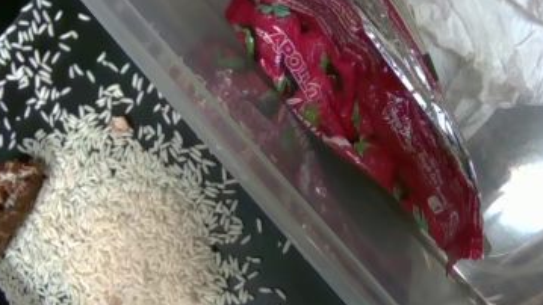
- What's the depth to point 522,82?
- 176 millimeters
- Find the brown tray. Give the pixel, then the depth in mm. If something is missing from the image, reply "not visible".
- not visible
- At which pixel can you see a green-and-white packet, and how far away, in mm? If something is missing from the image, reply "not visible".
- not visible
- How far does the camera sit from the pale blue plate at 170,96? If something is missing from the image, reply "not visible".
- not visible
- Can you tell how far the red wrapper at 365,101 is from the camera? If something is missing from the image, reply "not visible".
- 169 millimeters
- Please report how much more distance separates the camera from point 291,145 than from point 238,135.
- 55 millimeters
